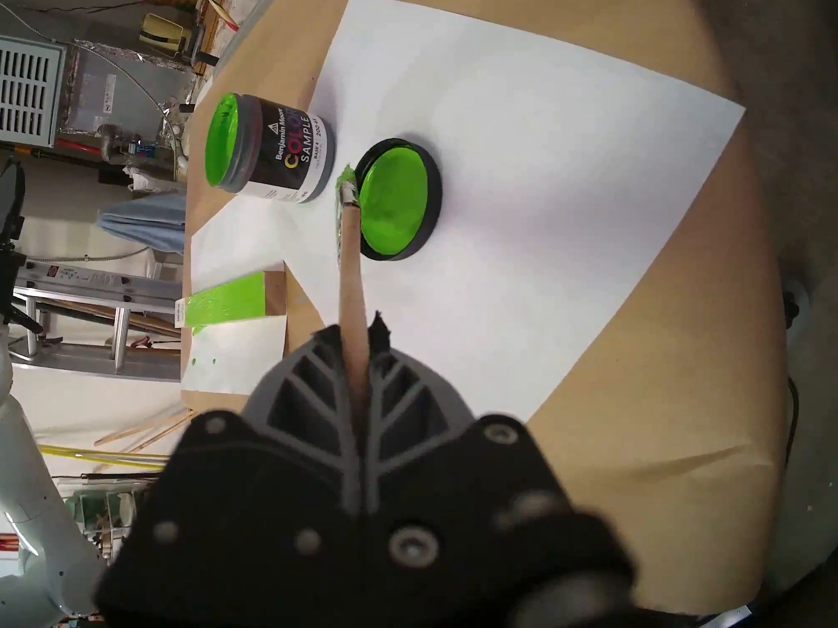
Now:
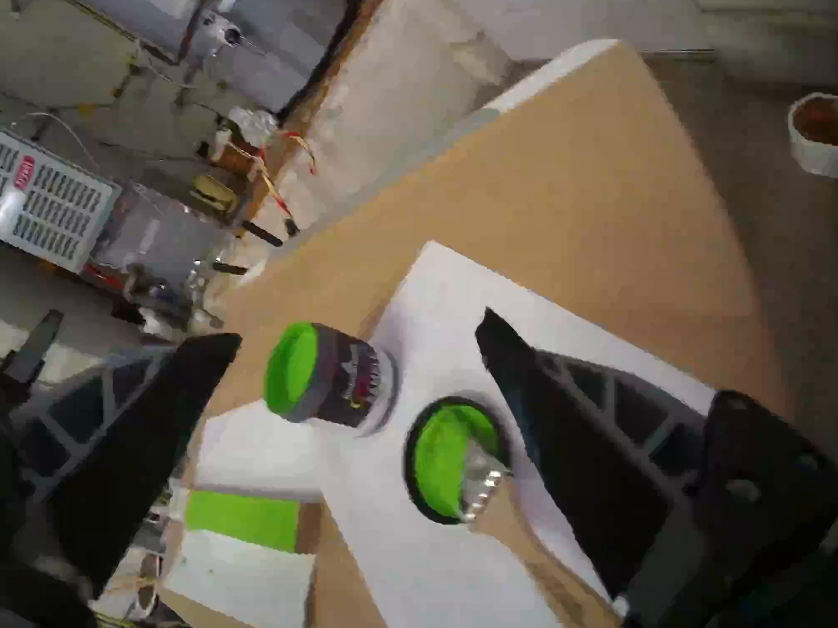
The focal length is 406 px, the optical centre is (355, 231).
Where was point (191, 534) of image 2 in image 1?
[196, 338]
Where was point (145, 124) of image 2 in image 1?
out of view
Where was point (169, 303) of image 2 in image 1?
[150, 157]
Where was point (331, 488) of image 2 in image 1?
[290, 254]
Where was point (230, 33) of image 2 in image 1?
out of view
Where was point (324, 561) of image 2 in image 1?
[293, 317]
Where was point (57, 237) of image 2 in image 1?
[20, 116]
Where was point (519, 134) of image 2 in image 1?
out of view
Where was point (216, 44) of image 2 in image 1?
out of view
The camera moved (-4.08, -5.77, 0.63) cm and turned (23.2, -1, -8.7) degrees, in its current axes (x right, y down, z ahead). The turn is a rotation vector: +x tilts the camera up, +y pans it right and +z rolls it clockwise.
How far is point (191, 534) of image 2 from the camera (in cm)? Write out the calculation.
In image 1: (196, 338)
Lens distortion: too large to triangulate
Depth by eye ≈ 43.1 cm
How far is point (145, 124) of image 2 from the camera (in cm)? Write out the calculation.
In image 1: out of view, so can't triangulate
Depth by eye ≈ 191.7 cm
